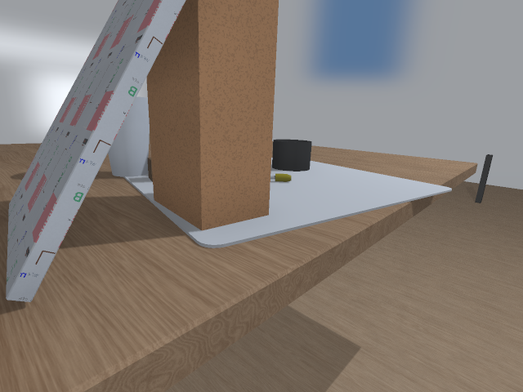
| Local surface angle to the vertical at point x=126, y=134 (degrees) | 6 deg |
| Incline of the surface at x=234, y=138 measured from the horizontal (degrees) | 90 deg |
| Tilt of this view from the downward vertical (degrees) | 75 deg |
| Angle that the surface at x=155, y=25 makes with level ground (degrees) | 90 deg |
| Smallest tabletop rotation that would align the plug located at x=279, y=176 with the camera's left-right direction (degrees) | 1 deg |
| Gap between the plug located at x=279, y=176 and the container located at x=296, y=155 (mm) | 87 mm |
